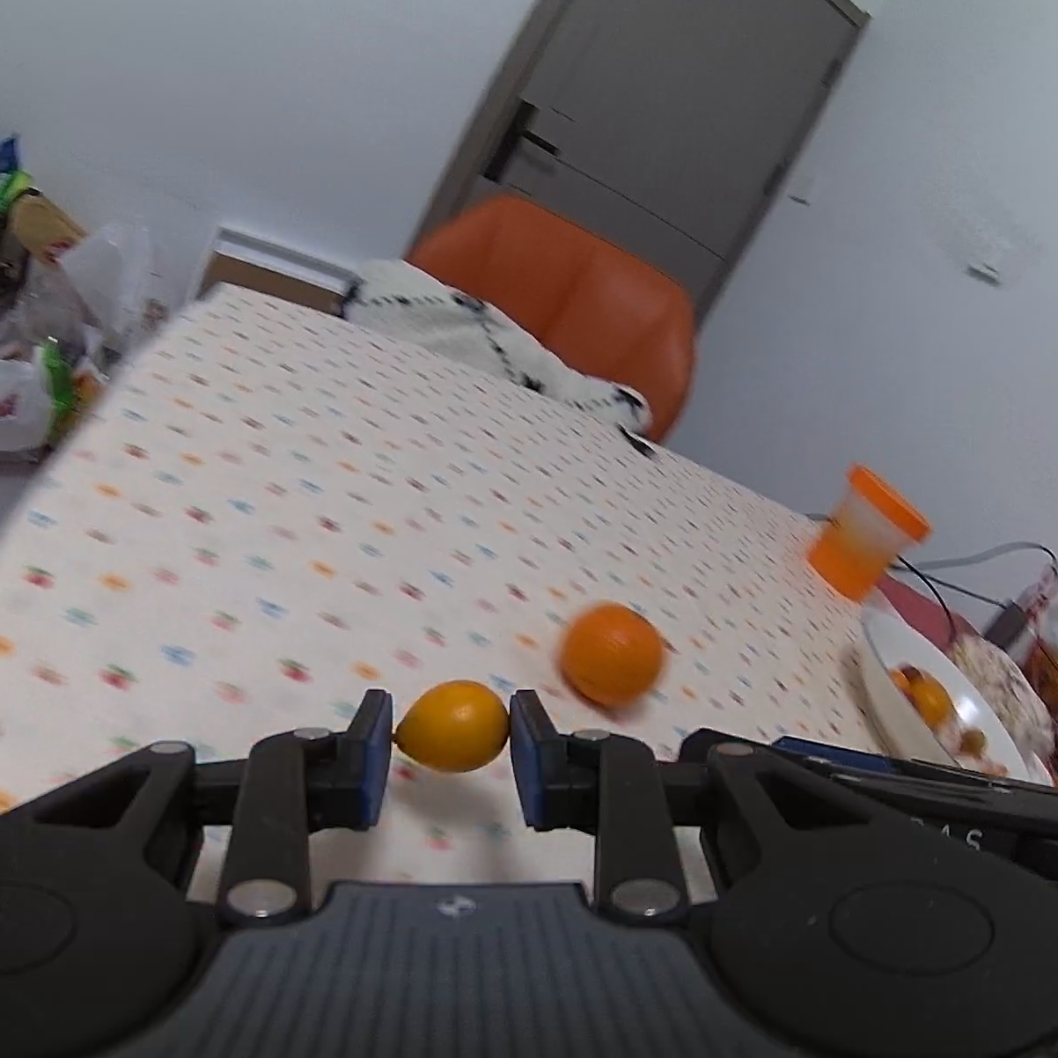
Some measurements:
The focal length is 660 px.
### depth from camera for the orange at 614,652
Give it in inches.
About 9.5 inches.

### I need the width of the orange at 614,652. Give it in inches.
That'd be about 1.6 inches.

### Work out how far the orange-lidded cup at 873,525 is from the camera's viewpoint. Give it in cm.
It's roughly 51.2 centimetres from the lens.

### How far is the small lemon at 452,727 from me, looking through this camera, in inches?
Close to 5.6 inches.

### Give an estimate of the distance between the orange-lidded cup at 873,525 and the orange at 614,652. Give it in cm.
Straight line: 42.7 centimetres.

